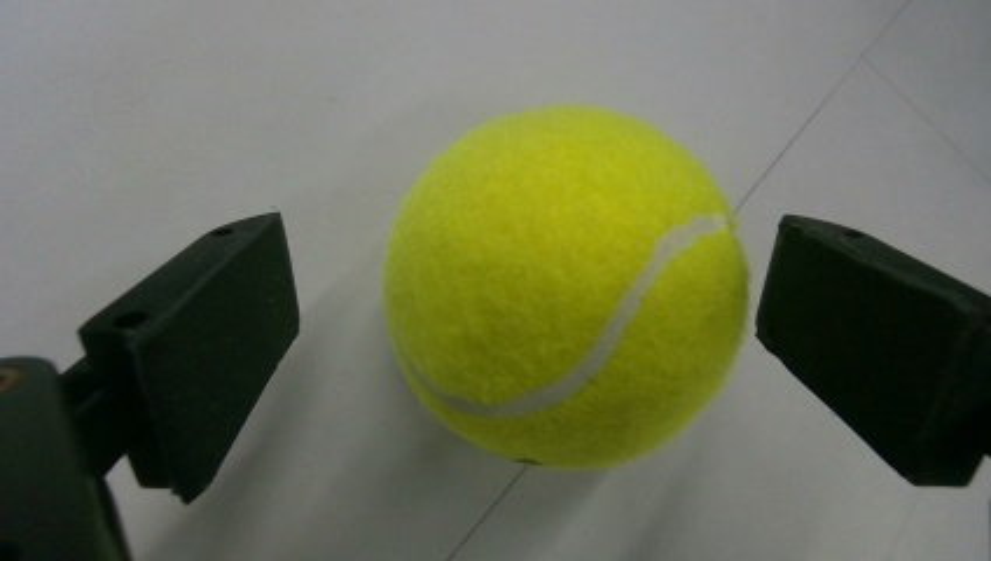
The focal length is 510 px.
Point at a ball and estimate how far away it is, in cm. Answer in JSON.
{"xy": [566, 286], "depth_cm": 6.6}
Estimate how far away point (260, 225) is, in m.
0.082
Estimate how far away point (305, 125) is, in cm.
12.7
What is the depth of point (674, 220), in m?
0.069
